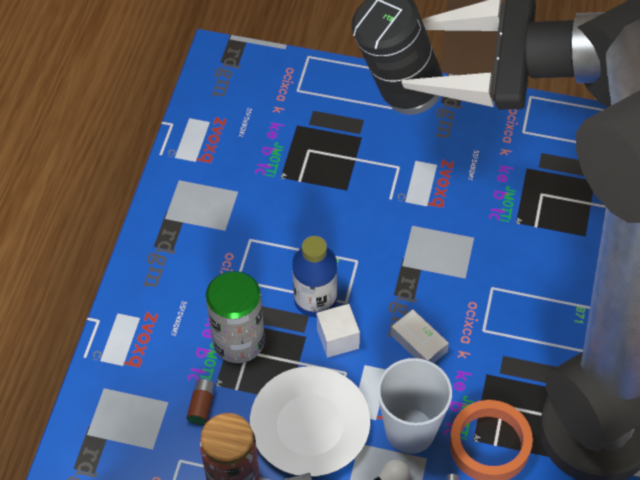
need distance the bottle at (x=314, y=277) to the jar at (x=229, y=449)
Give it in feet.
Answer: Approx. 0.8 feet
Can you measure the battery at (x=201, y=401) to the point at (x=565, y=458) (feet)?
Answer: Approx. 1.4 feet
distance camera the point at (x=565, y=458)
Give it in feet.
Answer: Approx. 5.3 feet
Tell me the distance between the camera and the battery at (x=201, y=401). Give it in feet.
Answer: Approx. 5.5 feet
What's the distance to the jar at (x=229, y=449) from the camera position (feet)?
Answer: Approx. 5.0 feet
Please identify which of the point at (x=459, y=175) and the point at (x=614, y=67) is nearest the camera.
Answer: The point at (x=614, y=67)
